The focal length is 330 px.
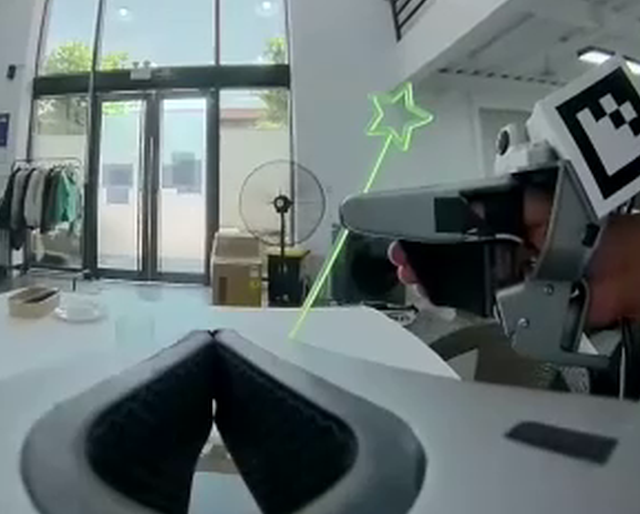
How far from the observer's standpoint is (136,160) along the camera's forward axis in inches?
145.51

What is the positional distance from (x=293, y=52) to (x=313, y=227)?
7.280 ft

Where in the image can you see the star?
(401,120)

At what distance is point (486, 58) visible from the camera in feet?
11.88

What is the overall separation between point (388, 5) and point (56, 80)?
4807 mm

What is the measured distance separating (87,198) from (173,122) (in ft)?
5.11

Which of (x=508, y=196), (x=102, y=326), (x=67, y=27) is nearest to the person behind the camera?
(x=508, y=196)

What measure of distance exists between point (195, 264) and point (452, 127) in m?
3.82

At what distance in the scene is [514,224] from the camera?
0.20m

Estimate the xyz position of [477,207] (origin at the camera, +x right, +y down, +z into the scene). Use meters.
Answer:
(0.094, -0.026, 0.203)

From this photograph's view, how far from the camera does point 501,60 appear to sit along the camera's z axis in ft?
12.09

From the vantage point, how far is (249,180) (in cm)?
400.1

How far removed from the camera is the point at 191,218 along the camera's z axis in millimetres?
3999

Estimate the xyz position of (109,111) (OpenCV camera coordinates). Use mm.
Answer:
(-2710, -1847, 3488)

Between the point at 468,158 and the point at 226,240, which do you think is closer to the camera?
the point at 226,240

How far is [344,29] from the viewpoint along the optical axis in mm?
3784

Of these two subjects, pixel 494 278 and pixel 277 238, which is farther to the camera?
pixel 277 238

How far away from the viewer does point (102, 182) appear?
364.2 cm
